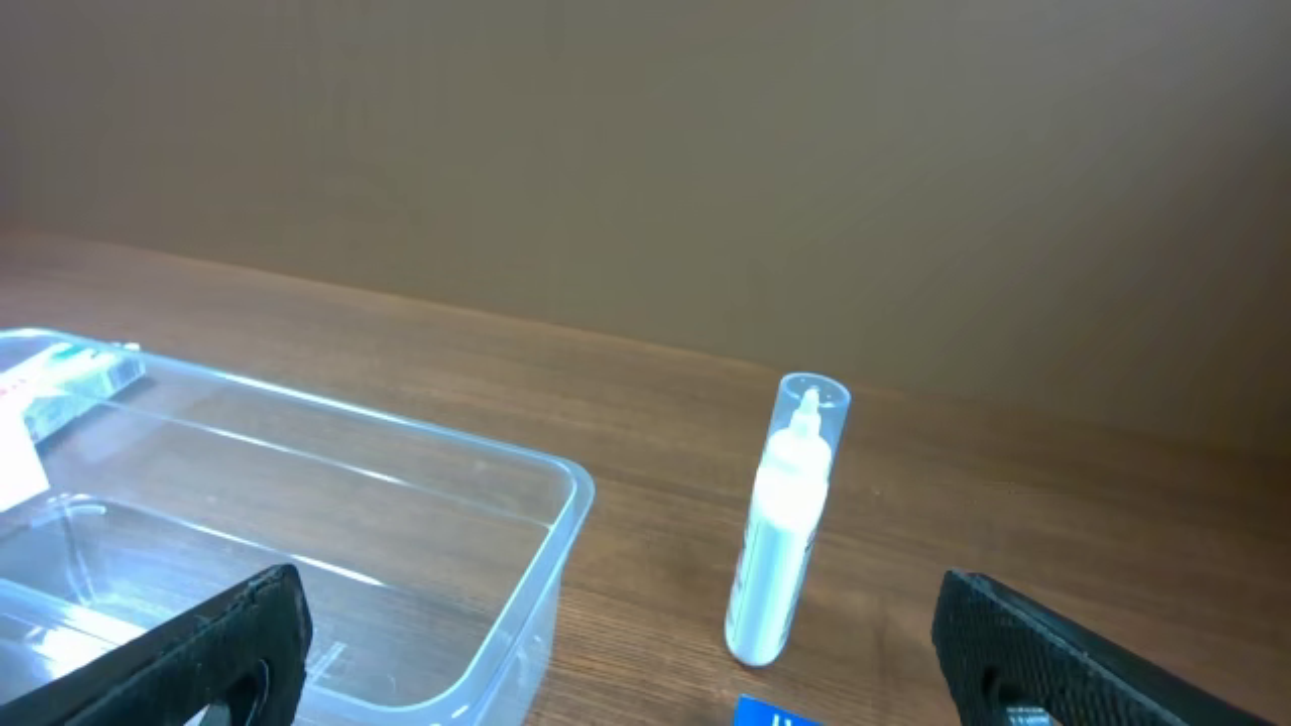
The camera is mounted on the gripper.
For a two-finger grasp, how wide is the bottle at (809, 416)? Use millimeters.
27 millimeters
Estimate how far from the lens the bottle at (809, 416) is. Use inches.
10.6 inches
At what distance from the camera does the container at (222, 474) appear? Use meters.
0.389 meters
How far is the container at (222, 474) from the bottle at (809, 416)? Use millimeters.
344 millimeters
